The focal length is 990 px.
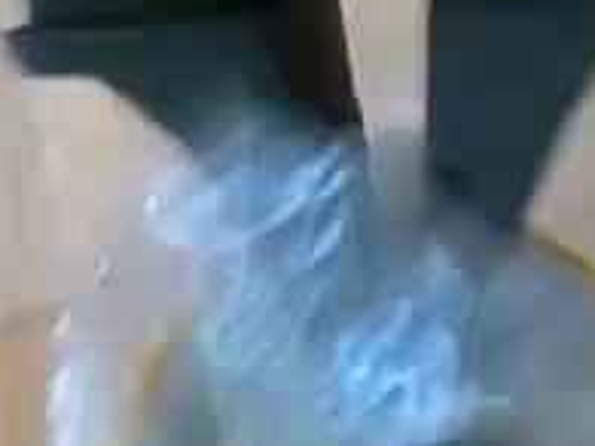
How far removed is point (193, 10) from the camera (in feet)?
0.343

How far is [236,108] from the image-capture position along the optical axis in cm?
11.6

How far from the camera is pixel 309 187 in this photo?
0.120m

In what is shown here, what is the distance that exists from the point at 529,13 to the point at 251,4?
29 mm

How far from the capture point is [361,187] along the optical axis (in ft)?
0.394

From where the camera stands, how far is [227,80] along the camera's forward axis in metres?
0.113

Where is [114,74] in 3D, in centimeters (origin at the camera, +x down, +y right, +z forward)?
(-1.6, -2.0, 11.2)

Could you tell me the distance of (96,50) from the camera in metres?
0.109

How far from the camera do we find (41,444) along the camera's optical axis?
0.258 meters

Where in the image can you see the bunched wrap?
(395, 404)

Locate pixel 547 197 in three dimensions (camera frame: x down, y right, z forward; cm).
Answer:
(-0.7, 6.6, 25.6)

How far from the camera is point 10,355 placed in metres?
0.269

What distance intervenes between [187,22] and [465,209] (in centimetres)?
4.0
